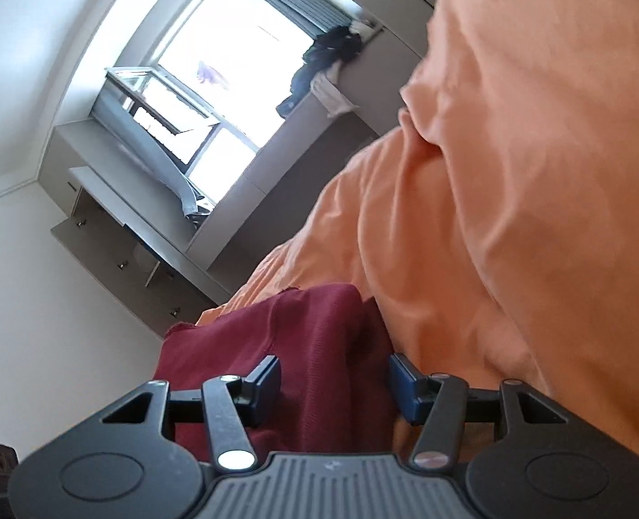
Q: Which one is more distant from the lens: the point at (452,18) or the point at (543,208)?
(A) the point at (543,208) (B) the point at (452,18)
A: B
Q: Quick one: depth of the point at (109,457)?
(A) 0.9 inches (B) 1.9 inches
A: B
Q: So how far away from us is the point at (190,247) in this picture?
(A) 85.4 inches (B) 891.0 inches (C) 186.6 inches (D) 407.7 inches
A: A
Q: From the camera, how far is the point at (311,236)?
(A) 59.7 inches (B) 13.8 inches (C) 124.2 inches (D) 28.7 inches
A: B
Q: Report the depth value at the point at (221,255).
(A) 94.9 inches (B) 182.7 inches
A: A
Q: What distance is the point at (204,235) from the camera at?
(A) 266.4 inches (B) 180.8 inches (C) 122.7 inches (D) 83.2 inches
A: D
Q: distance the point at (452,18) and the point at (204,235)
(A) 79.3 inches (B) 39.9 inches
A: A
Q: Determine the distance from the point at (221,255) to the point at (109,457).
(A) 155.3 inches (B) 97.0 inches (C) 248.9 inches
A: B
